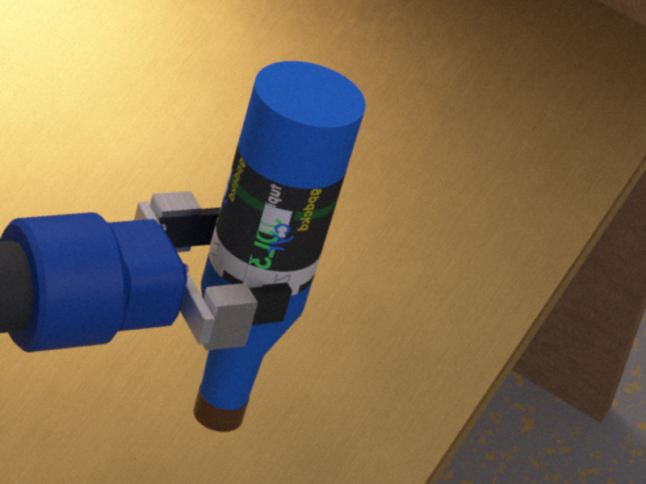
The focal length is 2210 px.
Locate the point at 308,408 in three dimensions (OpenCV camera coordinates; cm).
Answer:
(-1.0, 11.4, 150.5)

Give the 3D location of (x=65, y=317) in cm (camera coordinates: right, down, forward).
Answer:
(-13.3, 3.9, 113.8)

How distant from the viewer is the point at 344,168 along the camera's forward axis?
116.9 cm

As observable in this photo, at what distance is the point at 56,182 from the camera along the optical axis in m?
1.580

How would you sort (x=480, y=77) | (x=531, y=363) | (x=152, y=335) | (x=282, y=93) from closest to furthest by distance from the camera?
(x=282, y=93), (x=152, y=335), (x=480, y=77), (x=531, y=363)

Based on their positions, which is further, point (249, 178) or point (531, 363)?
point (531, 363)

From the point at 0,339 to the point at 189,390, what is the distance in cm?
13.7

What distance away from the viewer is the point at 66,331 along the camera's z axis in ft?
3.754

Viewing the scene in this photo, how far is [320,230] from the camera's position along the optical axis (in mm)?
1187

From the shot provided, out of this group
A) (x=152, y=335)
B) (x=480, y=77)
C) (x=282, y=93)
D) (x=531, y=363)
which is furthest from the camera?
(x=531, y=363)

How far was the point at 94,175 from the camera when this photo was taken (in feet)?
5.192

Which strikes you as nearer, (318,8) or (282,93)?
(282,93)

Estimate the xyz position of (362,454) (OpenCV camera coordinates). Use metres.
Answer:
(0.027, 0.144, 1.490)

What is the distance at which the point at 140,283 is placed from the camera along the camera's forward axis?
1.159 m

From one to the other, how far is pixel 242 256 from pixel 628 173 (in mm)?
483

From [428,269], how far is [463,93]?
14.7cm

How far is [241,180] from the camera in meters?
1.171

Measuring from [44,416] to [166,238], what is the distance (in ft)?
1.154

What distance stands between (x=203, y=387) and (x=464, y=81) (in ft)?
1.440

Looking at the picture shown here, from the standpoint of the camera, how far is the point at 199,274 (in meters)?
1.549

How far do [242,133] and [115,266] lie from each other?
3.85 inches

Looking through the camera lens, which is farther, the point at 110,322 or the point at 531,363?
the point at 531,363

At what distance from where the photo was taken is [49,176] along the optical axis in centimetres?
158.2
